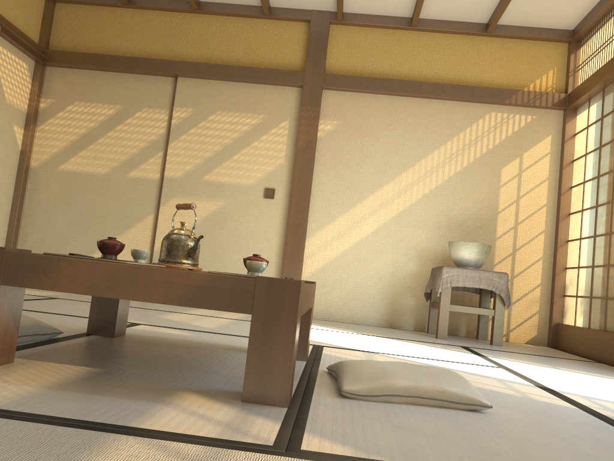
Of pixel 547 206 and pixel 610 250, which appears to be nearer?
pixel 610 250

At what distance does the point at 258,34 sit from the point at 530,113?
2.77 metres

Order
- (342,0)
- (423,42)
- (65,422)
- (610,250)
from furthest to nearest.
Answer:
(423,42)
(342,0)
(610,250)
(65,422)

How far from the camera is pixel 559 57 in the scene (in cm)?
512

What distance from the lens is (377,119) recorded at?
5.16 metres

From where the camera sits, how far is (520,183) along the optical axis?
502 centimetres

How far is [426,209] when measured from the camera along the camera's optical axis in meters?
5.05

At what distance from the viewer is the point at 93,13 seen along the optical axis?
545 cm

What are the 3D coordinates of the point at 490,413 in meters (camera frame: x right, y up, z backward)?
(0.58, -0.58, -1.68)

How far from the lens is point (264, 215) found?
5141 mm

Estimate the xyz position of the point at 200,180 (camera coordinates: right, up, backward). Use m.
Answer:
(-1.04, 0.49, -5.21)

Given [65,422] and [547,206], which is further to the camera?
[547,206]

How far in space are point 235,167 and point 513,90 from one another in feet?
9.03

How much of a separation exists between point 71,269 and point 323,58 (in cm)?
414

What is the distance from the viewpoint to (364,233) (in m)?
5.06

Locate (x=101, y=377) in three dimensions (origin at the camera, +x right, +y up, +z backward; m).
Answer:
(-0.61, -0.44, -1.57)

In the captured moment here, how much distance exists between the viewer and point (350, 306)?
197 inches

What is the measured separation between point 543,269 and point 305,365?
138 inches

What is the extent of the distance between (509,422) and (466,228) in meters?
3.59

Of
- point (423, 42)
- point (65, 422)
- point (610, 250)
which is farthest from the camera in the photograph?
point (423, 42)

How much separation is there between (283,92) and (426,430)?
171 inches

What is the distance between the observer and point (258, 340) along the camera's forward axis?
4.87 ft

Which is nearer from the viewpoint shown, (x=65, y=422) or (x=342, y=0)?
(x=65, y=422)
